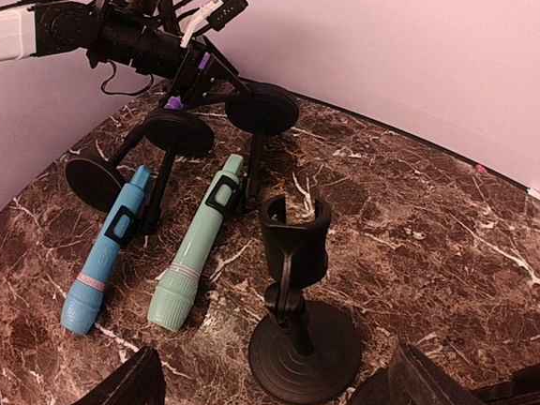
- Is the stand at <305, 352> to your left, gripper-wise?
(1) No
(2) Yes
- 1
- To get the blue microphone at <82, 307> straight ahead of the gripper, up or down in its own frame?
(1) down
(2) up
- 1
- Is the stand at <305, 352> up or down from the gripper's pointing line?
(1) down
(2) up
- 1
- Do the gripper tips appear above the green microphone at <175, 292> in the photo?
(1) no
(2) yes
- 1
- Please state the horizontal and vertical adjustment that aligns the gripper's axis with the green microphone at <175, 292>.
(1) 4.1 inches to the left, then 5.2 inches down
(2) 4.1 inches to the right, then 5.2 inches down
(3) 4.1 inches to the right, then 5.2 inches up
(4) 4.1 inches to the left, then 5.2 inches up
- 1
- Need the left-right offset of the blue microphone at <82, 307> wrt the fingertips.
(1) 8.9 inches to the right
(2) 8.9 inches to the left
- 2
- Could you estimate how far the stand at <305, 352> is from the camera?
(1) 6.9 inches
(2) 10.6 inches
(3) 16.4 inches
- 2
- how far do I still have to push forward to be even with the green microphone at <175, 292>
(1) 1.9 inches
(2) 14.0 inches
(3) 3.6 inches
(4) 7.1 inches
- 4
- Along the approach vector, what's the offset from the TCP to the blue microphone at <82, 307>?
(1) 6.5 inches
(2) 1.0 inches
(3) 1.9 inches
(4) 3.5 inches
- 1
